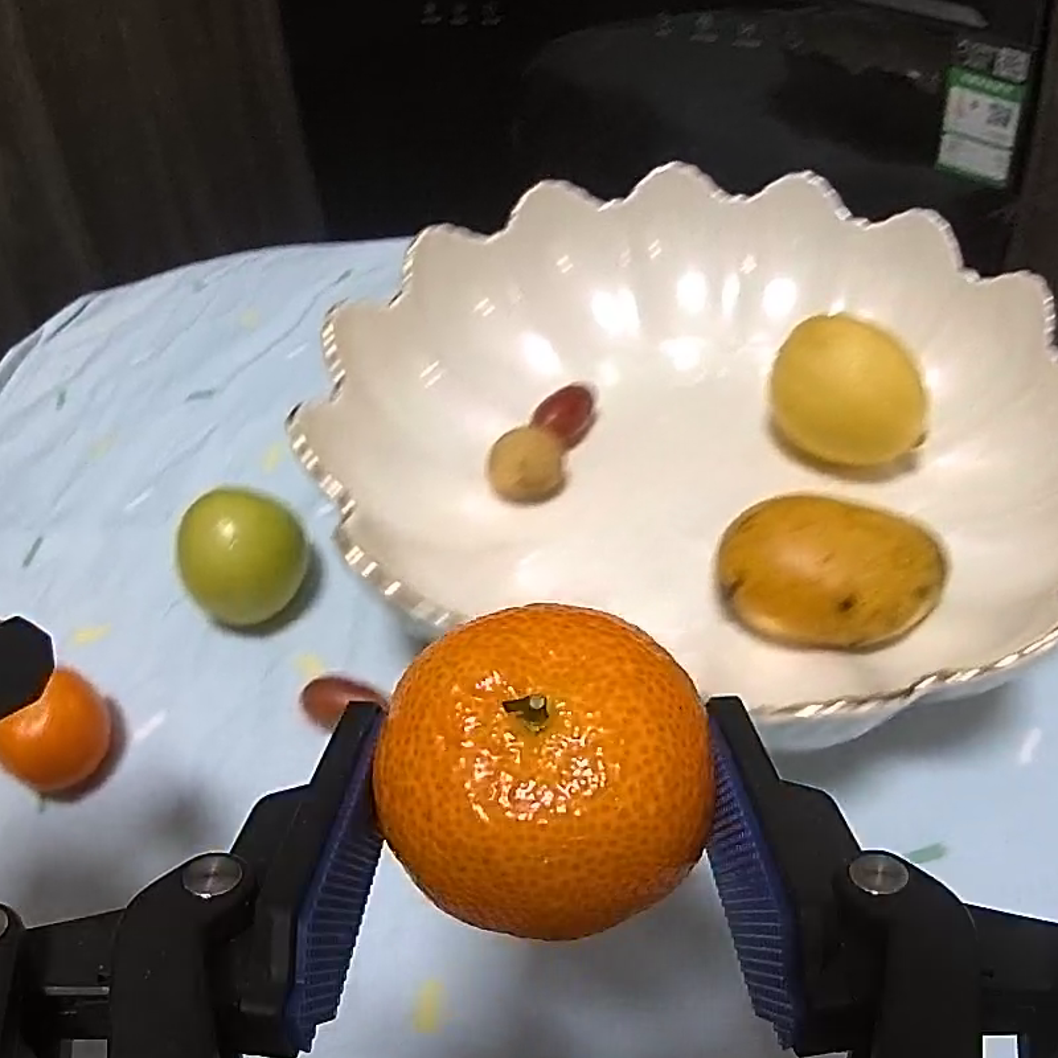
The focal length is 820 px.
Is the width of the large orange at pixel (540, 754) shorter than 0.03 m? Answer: No
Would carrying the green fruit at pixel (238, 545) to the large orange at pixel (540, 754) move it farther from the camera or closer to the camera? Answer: closer
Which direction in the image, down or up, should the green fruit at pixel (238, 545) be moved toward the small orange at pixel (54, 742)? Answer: down
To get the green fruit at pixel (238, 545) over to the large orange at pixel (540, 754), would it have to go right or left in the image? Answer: right
